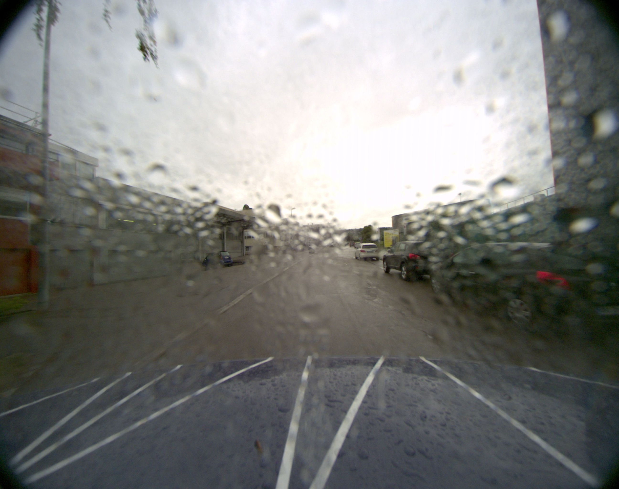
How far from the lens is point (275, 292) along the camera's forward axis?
7.80m

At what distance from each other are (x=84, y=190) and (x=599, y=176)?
2796 centimetres

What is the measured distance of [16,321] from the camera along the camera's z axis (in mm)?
4679

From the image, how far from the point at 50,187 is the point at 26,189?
1597 mm

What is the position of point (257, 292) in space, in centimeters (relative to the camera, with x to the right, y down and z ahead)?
(-193, 167, 791)

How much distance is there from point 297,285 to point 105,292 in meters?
7.51

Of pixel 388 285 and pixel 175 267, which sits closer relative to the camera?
pixel 388 285

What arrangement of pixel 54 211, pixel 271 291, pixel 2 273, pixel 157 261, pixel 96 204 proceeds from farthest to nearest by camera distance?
pixel 157 261 → pixel 96 204 → pixel 54 211 → pixel 2 273 → pixel 271 291

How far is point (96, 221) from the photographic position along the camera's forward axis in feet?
52.0

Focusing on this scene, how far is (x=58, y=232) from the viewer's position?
13929mm

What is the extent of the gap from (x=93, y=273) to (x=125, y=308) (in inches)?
558

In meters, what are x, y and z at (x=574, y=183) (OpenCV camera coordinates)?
(11.10, -2.66, 9.15)

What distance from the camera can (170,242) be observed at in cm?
2166

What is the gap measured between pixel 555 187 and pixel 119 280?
91.3 ft

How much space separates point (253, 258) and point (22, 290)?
18.5 metres

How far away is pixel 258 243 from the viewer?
47.1 meters

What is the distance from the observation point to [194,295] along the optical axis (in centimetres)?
758

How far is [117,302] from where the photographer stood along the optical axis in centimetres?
665

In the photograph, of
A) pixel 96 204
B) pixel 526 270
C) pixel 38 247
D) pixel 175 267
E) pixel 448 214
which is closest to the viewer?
pixel 526 270

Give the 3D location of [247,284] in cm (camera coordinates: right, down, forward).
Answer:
(-275, 160, 939)

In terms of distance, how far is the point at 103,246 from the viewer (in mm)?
16154

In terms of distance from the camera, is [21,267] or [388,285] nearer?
[388,285]

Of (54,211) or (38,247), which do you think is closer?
(38,247)
